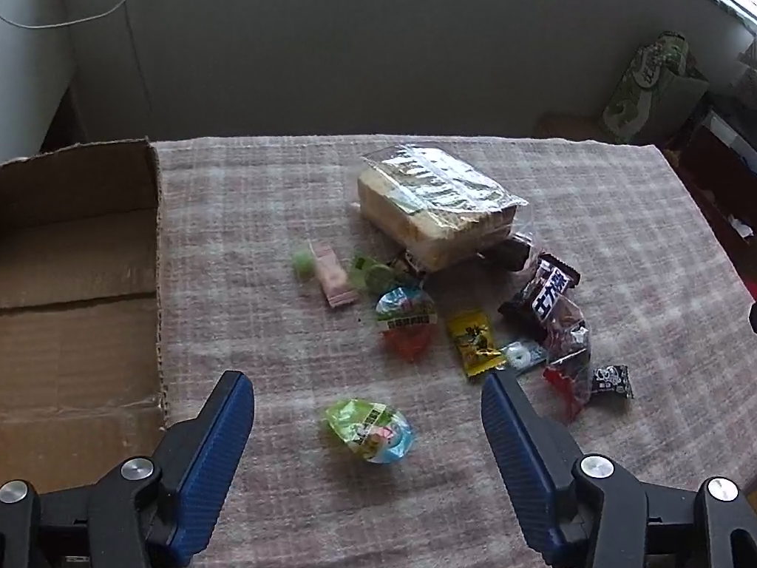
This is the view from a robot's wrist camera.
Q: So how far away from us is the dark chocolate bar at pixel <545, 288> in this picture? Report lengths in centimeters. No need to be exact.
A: 32 centimeters
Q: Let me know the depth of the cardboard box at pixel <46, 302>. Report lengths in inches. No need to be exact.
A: 10 inches
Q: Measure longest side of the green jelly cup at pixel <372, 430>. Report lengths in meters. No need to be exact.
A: 0.05 meters
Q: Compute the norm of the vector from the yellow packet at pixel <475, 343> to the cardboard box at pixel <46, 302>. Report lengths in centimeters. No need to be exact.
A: 30 centimeters
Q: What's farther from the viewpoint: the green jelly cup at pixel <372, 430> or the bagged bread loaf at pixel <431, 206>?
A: the bagged bread loaf
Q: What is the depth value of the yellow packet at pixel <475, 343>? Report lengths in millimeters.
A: 296 millimeters
